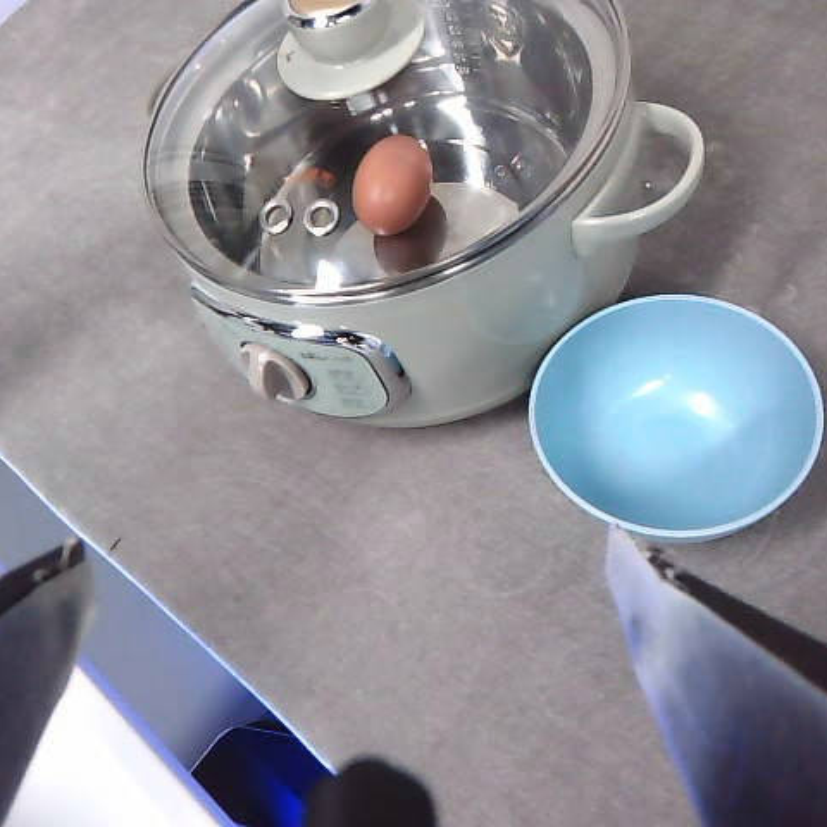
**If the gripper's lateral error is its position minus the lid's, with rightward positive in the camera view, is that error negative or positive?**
negative

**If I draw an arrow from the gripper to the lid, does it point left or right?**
right

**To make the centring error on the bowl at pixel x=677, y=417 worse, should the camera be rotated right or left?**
left

